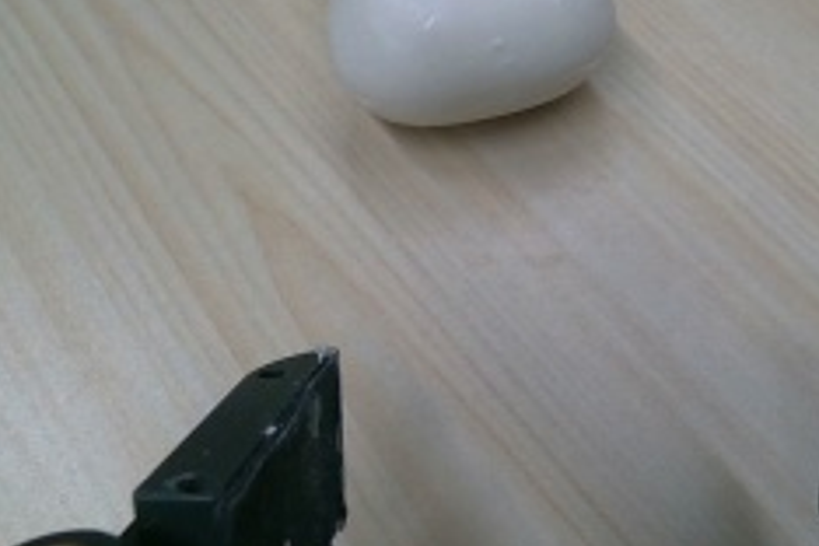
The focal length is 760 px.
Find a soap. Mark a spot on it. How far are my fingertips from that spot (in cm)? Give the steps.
Where the fingertips would meet: pixel (569, 386), depth ≈ 11.2 cm
Soap: pixel (470, 15), depth ≈ 12.6 cm
Ahead = object depth − fingertip depth = 12.6 − 11.2 = 1.4 cm
Right of the fingertips ≈ -1.5 cm
Down from the fingertips ≈ -6.1 cm
Distance = √(ahead² + right² + down²) = √(1.4² + (-1.5)² + (-6.1)²) = 6.4 cm
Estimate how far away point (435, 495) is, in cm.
12.4
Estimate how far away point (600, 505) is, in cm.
12.3
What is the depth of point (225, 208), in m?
0.143
